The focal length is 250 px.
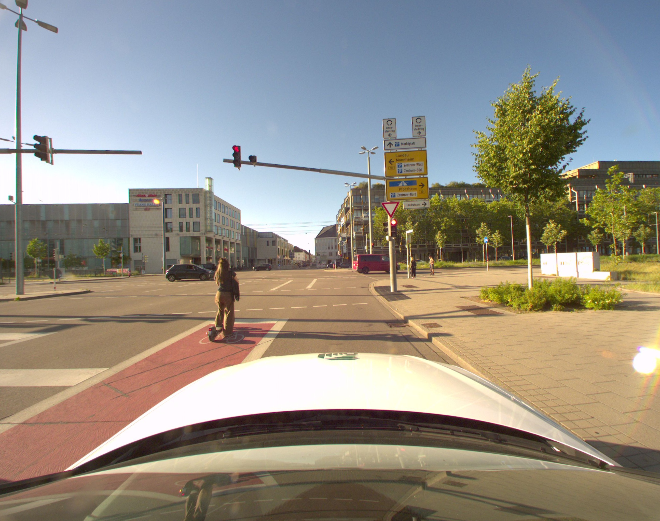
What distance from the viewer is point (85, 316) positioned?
23.3 ft

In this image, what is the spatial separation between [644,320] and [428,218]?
59.1 meters

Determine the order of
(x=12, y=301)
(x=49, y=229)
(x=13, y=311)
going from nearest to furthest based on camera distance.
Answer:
(x=13, y=311), (x=12, y=301), (x=49, y=229)

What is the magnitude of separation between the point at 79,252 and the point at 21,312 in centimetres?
7266

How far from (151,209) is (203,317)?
69337 mm

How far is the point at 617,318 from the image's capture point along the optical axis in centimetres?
499

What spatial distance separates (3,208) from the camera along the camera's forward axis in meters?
58.1

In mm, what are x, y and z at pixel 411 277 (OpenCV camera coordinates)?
(5925, 1382, 18957)

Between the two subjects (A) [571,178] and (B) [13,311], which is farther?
(B) [13,311]

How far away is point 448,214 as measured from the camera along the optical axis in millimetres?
58348

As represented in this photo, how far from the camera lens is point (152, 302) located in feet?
31.4

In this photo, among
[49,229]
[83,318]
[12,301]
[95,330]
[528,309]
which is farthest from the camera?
[49,229]

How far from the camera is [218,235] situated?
69950 mm

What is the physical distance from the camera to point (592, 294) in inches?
234

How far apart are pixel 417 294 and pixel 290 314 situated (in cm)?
528

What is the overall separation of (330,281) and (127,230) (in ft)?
219

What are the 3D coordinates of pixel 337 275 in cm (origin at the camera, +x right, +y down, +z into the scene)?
(26, 155, 2309)

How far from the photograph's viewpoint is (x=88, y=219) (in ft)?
196

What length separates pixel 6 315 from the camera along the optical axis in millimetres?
7391

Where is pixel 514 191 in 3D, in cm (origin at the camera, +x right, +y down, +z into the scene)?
(540, -199, 740)

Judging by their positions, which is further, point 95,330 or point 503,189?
point 503,189

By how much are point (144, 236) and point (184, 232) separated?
9484 millimetres

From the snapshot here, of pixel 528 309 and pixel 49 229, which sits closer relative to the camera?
pixel 528 309
